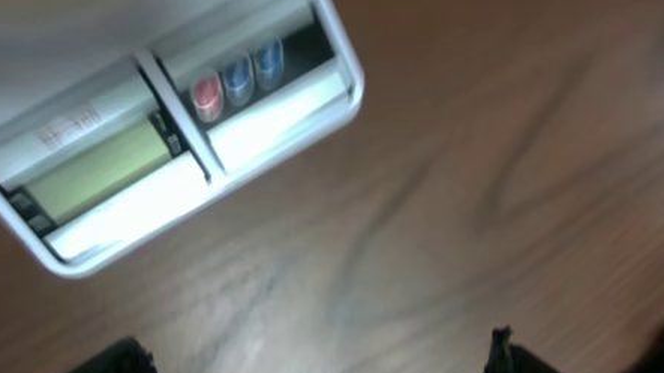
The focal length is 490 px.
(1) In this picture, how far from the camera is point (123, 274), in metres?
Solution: 0.212
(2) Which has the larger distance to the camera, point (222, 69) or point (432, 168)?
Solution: point (432, 168)
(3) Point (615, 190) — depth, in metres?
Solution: 0.292
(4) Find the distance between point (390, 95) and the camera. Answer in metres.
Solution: 0.239
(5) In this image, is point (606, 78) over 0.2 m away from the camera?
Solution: Yes.
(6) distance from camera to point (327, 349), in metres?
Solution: 0.249
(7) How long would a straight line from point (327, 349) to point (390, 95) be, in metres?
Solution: 0.133
